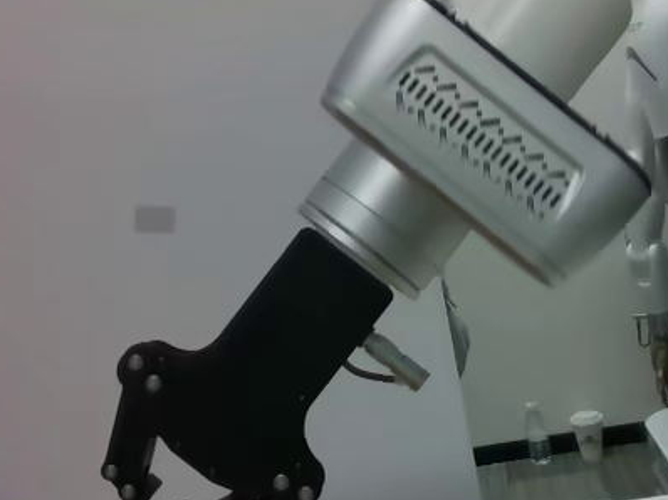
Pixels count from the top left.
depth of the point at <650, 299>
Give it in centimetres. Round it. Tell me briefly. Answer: 220 cm, roughly.
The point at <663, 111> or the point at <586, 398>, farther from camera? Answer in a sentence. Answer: The more distant is the point at <586, 398>.
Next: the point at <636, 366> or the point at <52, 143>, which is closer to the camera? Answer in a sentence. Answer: The point at <52, 143> is nearer the lens.
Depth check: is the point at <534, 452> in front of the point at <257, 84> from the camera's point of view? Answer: No
